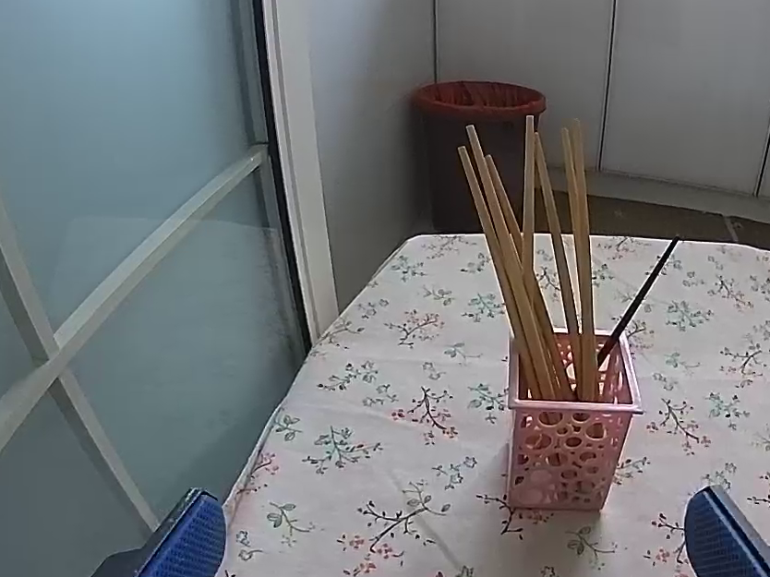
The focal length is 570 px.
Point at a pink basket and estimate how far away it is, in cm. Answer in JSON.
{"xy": [562, 449], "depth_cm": 33.8}
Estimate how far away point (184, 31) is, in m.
0.29
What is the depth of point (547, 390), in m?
0.35
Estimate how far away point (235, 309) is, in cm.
42.2
